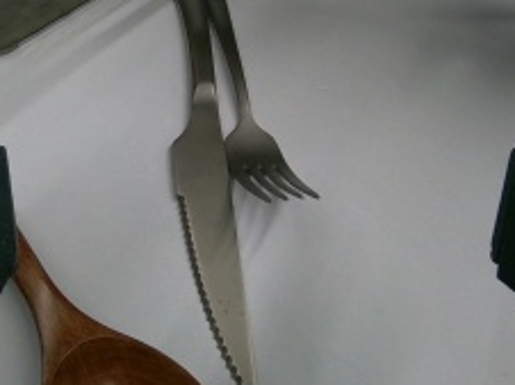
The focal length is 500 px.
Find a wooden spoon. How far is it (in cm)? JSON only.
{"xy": [103, 367], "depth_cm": 12.5}
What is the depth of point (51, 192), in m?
0.177
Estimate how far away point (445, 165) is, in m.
0.216
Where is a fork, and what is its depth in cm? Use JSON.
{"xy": [260, 171], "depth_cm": 19.3}
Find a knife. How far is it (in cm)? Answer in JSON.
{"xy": [197, 153], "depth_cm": 19.5}
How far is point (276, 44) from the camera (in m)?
0.263
